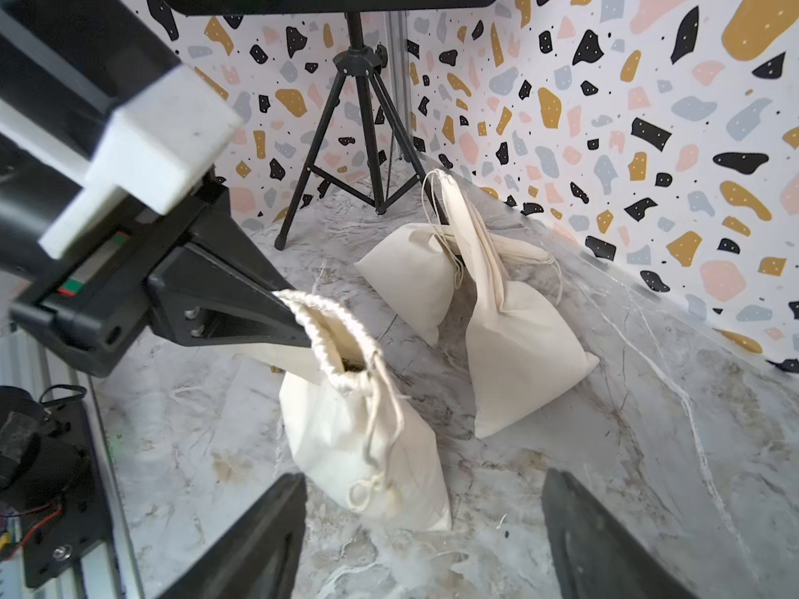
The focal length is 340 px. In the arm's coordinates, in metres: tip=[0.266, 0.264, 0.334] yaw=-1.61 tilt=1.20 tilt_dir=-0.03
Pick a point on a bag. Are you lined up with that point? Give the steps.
Bag: at (530, 360)
Spot straight below the gripper: (438, 584)
Offset right in the image ≈ 0.108 m
Offset up in the image ≈ 0.181 m
Image right, in the arm's axes = (cos(yaw), sin(yaw)) = (cos(-1.61), sin(-1.61)) = (-0.039, -0.999)
Image up, in the arm's axes = (-sin(yaw), cos(yaw)) = (0.999, -0.039)
Move = offset right × image right + offset up × image up = 0.108 × (-0.039, -0.999) + 0.181 × (0.999, -0.039) = (0.177, -0.115) m
Goal = tip + move = (0.266, 0.264) + (0.177, -0.115) = (0.443, 0.149) m
Distance to move = √(0.177² + (-0.115)²) = 0.211 m
Lined up (within 0.02 m)? 0.211 ≥ 0.02, so no
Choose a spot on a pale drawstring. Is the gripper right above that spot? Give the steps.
Pale drawstring: at (370, 383)
Spot straight below the gripper: (438, 584)
Offset right in the image ≈ -0.028 m
Offset up in the image ≈ 0.049 m
Image right, in the arm's axes = (cos(yaw), sin(yaw)) = (cos(-1.61), sin(-1.61)) = (-0.039, -0.999)
Image up, in the arm's axes = (-sin(yaw), cos(yaw)) = (0.999, -0.039)
Move = offset right × image right + offset up × image up = -0.028 × (-0.039, -0.999) + 0.049 × (0.999, -0.039) = (0.050, 0.026) m
Goal = tip + move = (0.266, 0.264) + (0.050, 0.026) = (0.316, 0.290) m
Distance to move = √(0.050² + 0.026²) = 0.056 m
Lined up (within 0.02 m)? 0.056 ≥ 0.02, so no
